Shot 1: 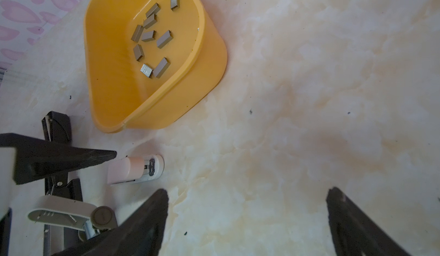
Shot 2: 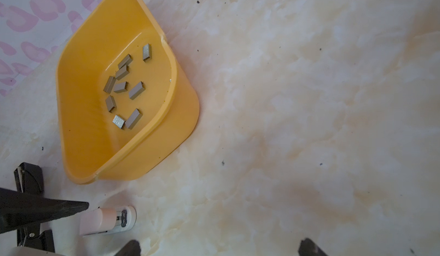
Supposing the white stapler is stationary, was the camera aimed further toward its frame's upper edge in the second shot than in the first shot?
Yes

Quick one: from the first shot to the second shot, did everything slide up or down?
Down

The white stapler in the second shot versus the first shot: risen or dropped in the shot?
Dropped

